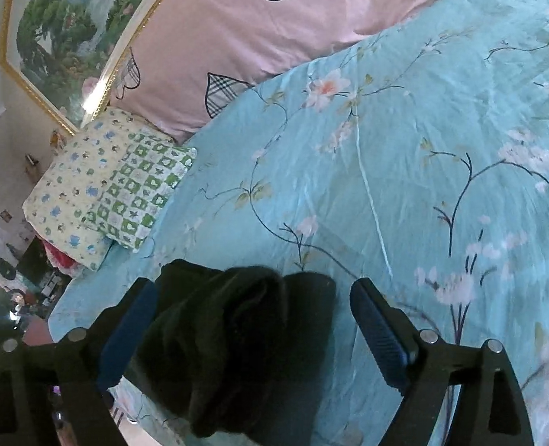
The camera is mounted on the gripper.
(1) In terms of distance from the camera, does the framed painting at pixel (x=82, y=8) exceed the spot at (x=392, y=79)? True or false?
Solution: true
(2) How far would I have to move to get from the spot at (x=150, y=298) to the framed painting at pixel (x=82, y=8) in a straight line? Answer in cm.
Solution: roughly 126.7 centimeters
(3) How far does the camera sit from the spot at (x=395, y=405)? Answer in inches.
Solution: roughly 4.3 inches
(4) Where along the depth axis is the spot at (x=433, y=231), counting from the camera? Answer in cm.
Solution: roughly 16.1 centimeters
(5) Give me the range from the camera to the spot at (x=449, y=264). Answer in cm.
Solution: roughly 13.9 centimeters
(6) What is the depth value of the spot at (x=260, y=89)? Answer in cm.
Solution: roughly 57.3 centimeters
